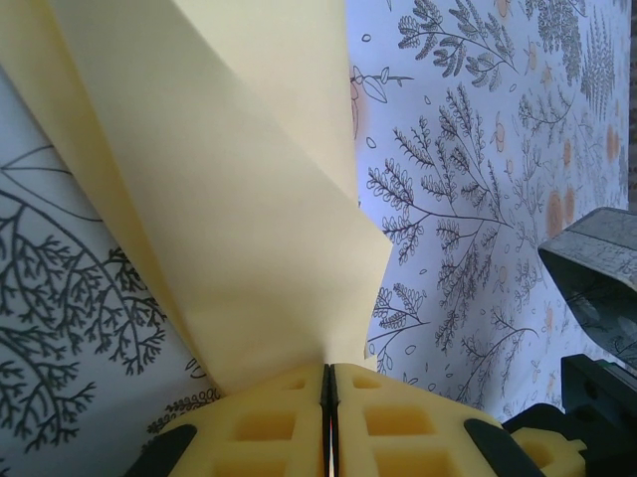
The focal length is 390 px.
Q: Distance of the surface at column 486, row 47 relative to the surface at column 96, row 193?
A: I'd say 0.173 meters.
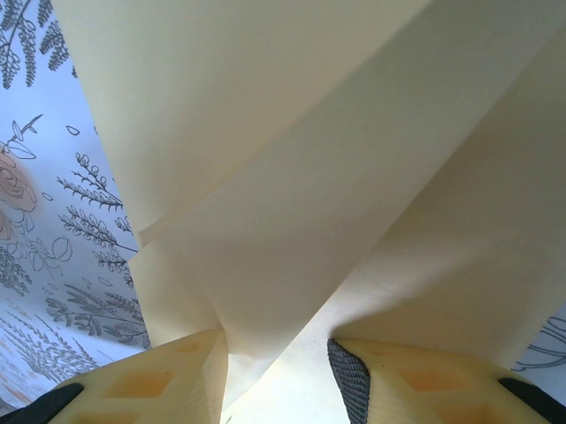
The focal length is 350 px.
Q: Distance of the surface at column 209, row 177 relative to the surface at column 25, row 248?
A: I'd say 0.121 meters.
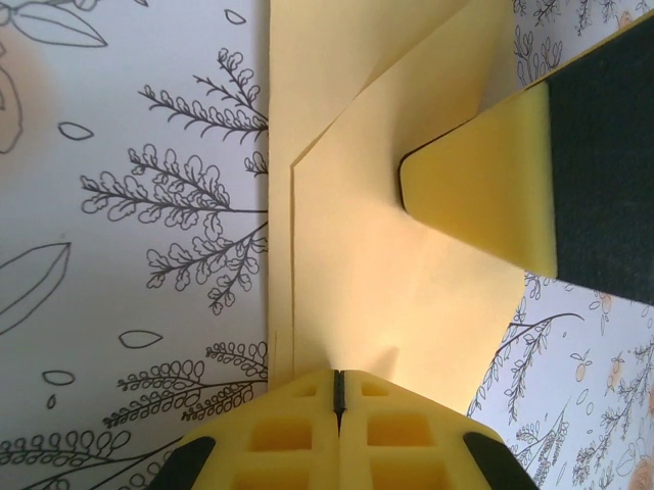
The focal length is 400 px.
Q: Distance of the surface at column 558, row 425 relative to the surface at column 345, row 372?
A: I'd say 0.131 meters.
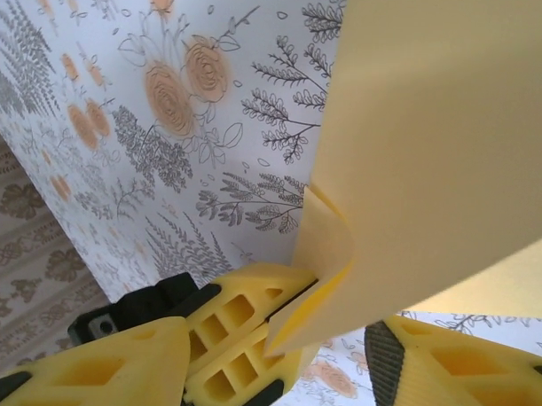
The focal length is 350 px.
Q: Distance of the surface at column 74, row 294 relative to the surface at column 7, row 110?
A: I'd say 0.389 meters.
